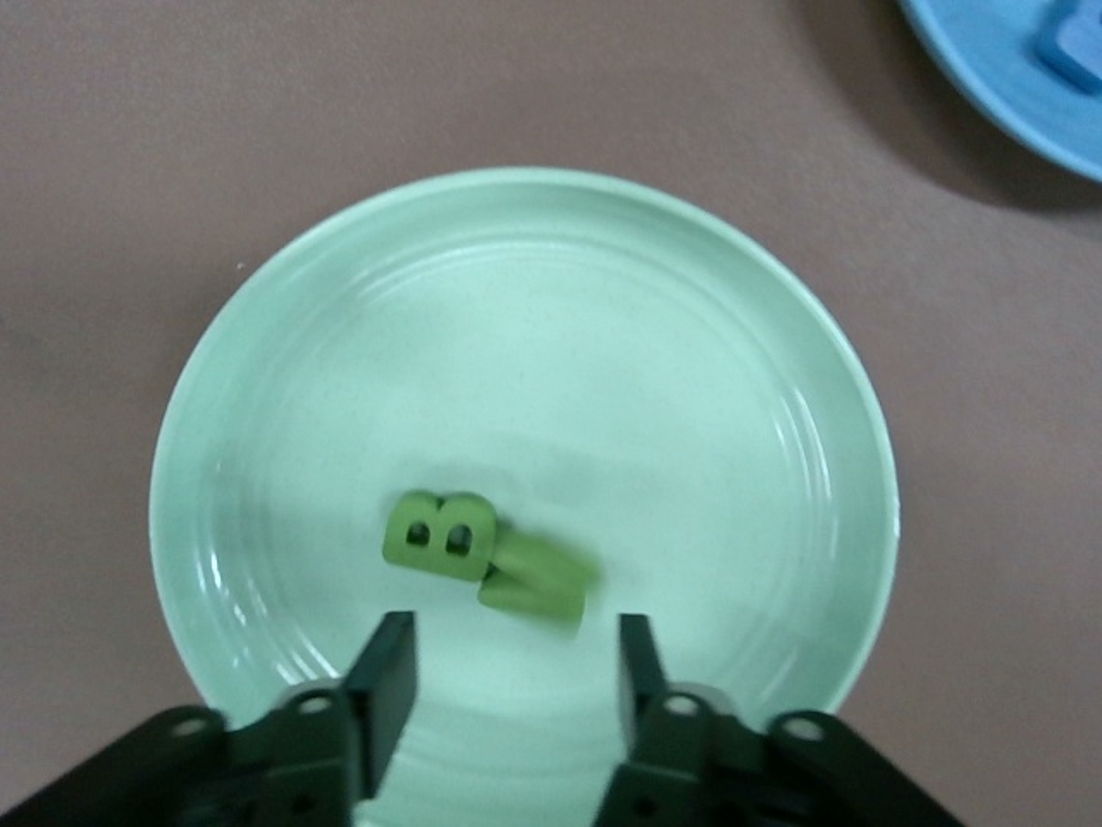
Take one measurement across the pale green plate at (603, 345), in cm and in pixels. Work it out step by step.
Real size ≈ 19.3 cm
Opposite edges: (179, 650), (848, 341)
Size in pixels = √((848 - 179)² + (650 - 341)²) = 737 px
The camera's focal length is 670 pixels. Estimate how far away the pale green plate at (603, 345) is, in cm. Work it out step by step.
Depth = focal length · real size / size in pixels = 670 · 19.3 / 737 = 17.5 cm
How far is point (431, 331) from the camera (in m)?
0.183
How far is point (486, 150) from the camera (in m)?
0.177
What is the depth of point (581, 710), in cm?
21.4
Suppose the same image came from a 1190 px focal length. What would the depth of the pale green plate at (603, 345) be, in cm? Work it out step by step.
Depth = focal length · real size / size in pixels = 1190 · 19.3 / 737 = 31.2 cm
